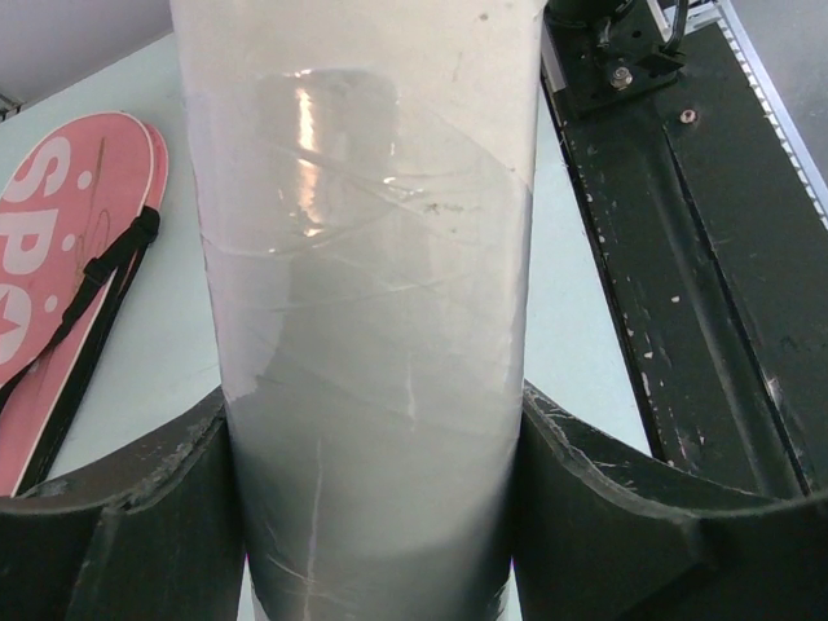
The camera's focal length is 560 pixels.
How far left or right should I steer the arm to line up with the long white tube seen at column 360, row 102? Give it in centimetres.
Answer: 0.2 left
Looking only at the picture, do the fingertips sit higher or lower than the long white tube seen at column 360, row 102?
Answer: lower
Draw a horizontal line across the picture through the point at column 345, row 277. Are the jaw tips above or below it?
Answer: below
